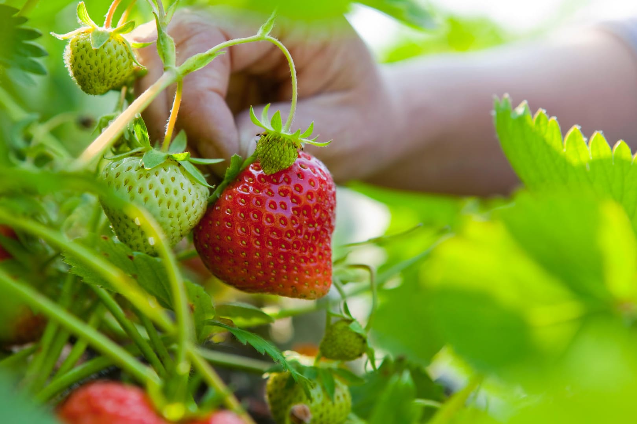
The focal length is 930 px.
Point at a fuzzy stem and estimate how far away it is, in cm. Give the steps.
Position in the image: (122, 122)
Edges: (72, 170), (172, 71)
Size in the image = sqrt((172 - 72)^2 + (170 - 71)^2) = 141 px
Physical size: about 3.5 cm
Distance from the camera = focal length * physical size / size in the image = 930 * 3.5 / 141 = 23.1 cm
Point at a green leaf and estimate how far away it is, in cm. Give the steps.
Position in the image: (129, 265)
Edges: (63, 253), (169, 282)
Size in the image = sqrt((169 - 63)^2 + (282 - 253)^2) = 110 px
Physical size: about 2.9 cm
Distance from the camera = focal length * physical size / size in the image = 930 * 2.9 / 110 = 24.5 cm
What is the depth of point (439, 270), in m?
0.20
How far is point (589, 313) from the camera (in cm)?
21.3
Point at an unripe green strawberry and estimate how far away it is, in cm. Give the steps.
Position in the image: (155, 198)
Edges: (104, 180), (202, 212)
Size in the image = sqrt((202 - 104)^2 + (212 - 180)^2) = 103 px
Physical size: about 2.9 cm
Distance from the camera = focal length * physical size / size in the image = 930 * 2.9 / 103 = 26.2 cm
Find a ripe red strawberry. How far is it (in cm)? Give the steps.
Position in the image: (273, 230)
Edges: (216, 276), (332, 183)
Size in the image = sqrt((332 - 216)^2 + (276 - 183)^2) = 149 px
Physical size: about 4.6 cm
Distance from the camera = focal length * physical size / size in the image = 930 * 4.6 / 149 = 28.7 cm
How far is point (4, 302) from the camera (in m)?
0.20
